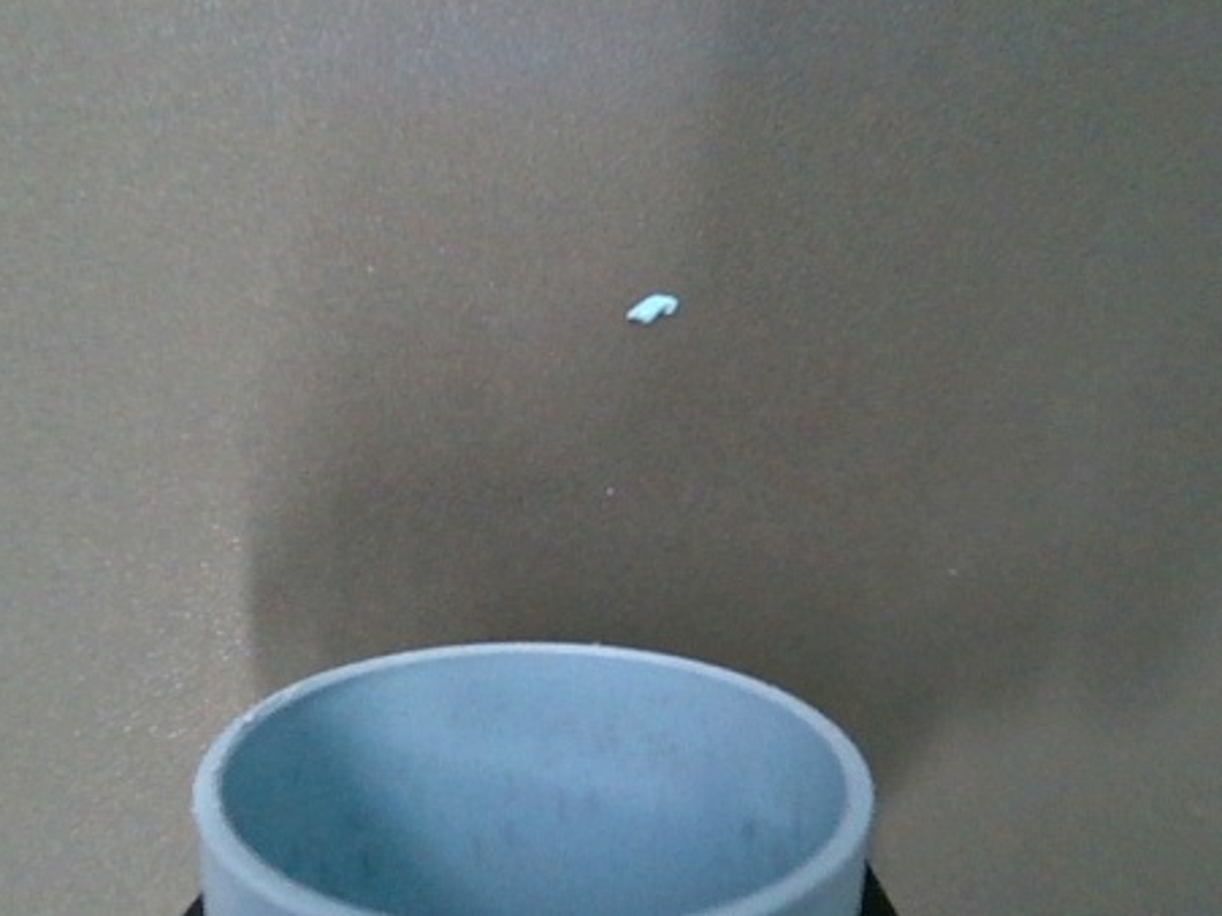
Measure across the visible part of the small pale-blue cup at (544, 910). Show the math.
True span ≈ 6.5 cm
Opposite edges: (207, 910), (857, 910)
Span in pixels = 857 − 207 = 650 px
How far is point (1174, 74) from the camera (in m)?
0.148
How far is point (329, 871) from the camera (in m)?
0.137
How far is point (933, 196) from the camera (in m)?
0.151
